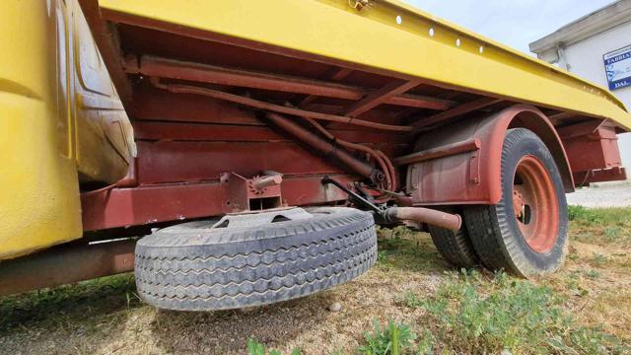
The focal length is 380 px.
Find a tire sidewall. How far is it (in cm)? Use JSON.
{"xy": [508, 213], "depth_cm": 200.9}
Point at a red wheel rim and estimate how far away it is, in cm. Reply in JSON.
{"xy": [535, 204], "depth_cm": 246.2}
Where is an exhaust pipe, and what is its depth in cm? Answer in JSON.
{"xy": [422, 217], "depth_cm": 184.0}
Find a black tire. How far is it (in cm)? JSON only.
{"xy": [253, 259], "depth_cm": 123.0}
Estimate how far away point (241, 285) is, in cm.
121.4
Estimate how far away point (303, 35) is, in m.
1.303
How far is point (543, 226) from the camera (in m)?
2.413
